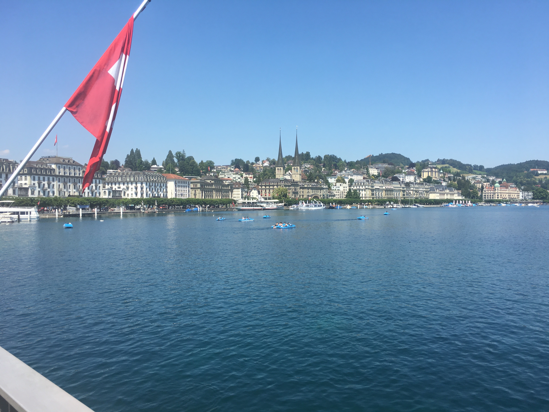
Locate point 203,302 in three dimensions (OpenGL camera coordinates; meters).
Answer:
(-3.73, -5.06, -21.27)

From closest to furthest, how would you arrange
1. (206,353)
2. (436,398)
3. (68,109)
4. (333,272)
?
1. (68,109)
2. (436,398)
3. (206,353)
4. (333,272)

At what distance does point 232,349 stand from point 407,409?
6547 millimetres

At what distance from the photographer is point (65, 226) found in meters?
66.4

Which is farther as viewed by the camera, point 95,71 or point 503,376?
point 503,376

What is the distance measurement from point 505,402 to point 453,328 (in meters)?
5.87

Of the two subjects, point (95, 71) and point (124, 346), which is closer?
point (95, 71)

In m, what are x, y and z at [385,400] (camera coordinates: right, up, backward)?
(3.18, -5.57, -11.57)

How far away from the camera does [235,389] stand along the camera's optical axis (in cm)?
1218

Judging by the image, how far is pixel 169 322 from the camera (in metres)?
18.0

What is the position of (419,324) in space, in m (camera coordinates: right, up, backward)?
(6.34, -5.19, -17.75)

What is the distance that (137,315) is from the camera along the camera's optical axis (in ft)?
61.9

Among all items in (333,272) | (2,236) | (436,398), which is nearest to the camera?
(436,398)

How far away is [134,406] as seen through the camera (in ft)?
36.5

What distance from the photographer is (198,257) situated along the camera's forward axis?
37031 mm

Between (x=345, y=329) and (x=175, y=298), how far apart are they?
9666mm

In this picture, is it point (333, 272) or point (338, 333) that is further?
point (333, 272)

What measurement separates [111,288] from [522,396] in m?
21.0

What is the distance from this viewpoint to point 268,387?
12344 mm

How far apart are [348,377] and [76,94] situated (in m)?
11.1

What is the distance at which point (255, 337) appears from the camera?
16.3 meters

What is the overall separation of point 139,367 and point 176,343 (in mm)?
2177

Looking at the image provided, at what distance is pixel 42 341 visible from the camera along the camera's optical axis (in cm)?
1563
